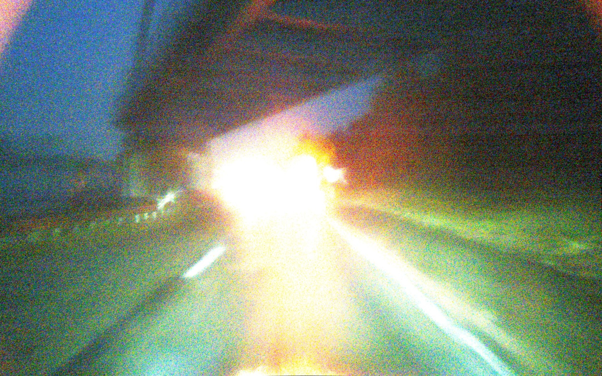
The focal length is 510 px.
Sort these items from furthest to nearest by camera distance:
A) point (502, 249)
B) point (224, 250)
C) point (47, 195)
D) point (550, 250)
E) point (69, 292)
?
1. point (47, 195)
2. point (224, 250)
3. point (502, 249)
4. point (550, 250)
5. point (69, 292)

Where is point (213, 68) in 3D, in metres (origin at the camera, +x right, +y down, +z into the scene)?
(-3.68, -4.44, 20.23)

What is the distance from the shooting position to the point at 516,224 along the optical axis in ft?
45.2

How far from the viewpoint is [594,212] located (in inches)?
466

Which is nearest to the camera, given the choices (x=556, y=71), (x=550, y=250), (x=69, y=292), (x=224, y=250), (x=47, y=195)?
(x=69, y=292)

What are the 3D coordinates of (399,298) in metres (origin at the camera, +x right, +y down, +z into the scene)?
(1.29, 1.49, 6.97)

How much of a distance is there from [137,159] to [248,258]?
29.7 metres

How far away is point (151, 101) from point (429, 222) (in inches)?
718

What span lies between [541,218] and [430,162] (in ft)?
60.1

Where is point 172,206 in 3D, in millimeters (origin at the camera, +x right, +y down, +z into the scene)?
(-6859, 1049, 25953)

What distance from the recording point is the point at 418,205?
83.4ft

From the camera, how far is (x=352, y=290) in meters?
7.28

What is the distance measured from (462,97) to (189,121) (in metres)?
17.3

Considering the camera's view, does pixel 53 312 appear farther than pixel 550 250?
No

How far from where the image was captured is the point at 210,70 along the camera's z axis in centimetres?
2019

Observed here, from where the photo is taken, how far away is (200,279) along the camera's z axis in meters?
8.05

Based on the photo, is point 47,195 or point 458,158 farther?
point 47,195

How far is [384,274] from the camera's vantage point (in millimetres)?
8485

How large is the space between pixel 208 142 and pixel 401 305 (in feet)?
127

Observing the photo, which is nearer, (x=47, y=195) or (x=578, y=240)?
(x=578, y=240)

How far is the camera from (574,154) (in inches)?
689

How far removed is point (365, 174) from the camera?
55272 mm

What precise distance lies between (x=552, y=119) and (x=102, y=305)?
1951cm
